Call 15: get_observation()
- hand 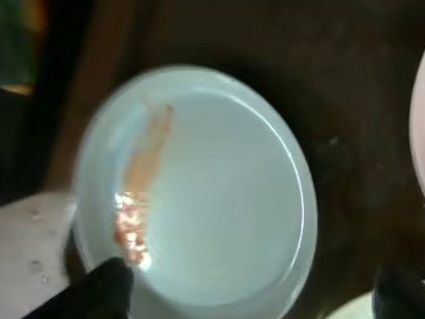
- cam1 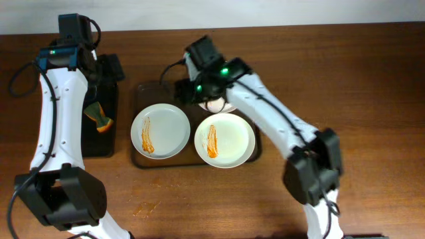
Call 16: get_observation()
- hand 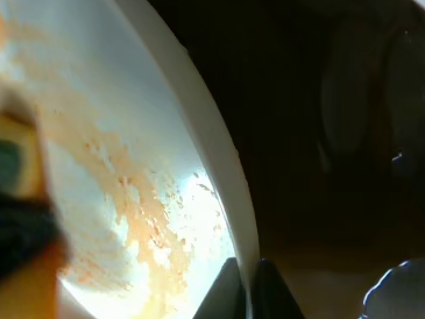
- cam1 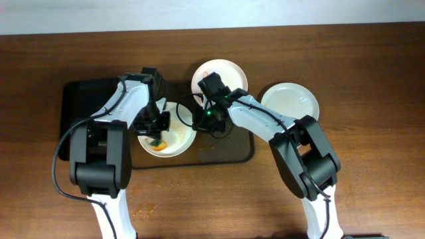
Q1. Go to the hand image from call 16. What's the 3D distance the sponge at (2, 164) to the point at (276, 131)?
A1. about 11.7 cm

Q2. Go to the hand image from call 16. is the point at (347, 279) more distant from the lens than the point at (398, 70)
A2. yes

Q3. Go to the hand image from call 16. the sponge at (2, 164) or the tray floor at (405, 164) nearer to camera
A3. the tray floor

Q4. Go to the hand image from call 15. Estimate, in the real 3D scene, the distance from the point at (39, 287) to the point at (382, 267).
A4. about 31.2 cm

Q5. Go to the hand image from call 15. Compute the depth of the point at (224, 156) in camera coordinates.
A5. about 26.9 cm

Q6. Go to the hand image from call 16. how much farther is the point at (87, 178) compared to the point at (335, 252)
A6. about 5.6 cm

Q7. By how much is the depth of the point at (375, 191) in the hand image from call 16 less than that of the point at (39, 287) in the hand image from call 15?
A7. 29.6 cm

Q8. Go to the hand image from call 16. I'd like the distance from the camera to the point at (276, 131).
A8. about 9.2 cm

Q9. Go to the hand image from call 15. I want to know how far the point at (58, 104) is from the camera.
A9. about 34.2 cm

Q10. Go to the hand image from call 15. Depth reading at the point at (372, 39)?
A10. about 21.6 cm

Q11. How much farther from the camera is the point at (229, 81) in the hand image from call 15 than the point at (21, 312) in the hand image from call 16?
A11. 8.8 cm

